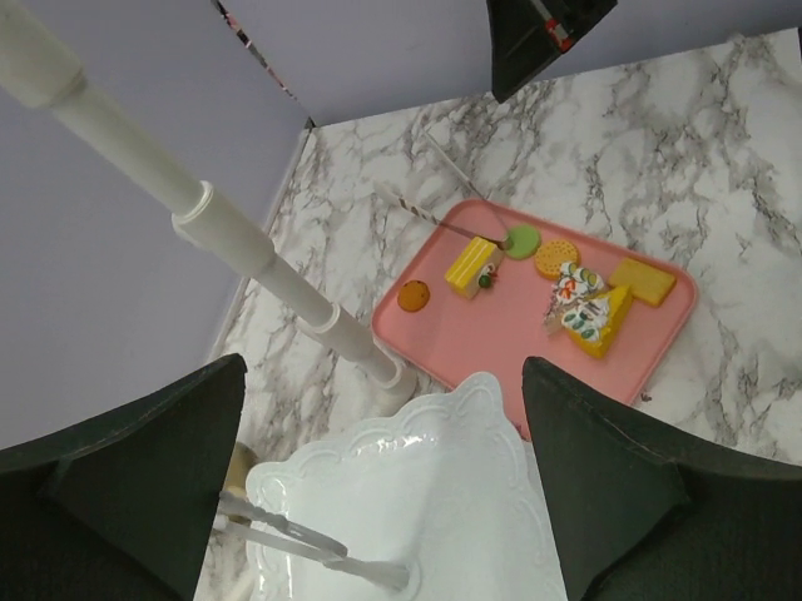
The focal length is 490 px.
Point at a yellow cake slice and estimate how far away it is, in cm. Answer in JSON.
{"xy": [592, 324], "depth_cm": 45.4}
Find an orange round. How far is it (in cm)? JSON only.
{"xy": [555, 253], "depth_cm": 53.7}
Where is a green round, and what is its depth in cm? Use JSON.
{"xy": [524, 238], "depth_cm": 56.9}
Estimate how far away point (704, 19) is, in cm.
60.1
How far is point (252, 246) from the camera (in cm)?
33.2
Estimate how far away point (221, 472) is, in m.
0.13
